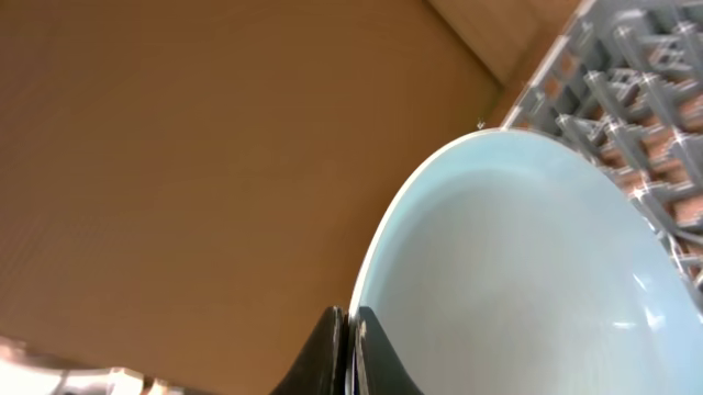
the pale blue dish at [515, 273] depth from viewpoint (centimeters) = 14
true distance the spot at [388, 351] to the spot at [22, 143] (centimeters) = 50
